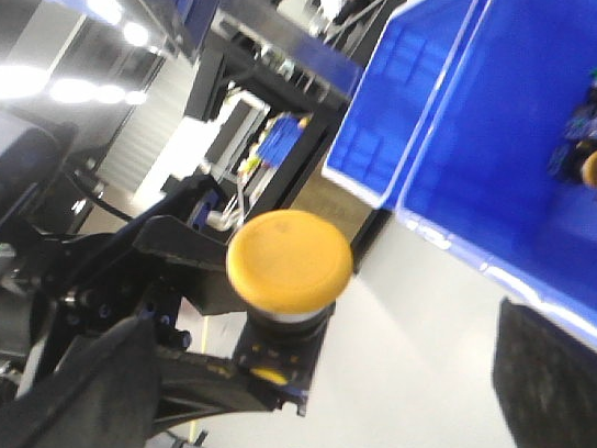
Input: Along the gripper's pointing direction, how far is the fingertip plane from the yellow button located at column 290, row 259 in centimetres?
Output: Roughly 4.8 centimetres
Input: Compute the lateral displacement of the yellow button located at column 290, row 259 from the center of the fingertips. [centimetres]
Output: Left 1.1 centimetres
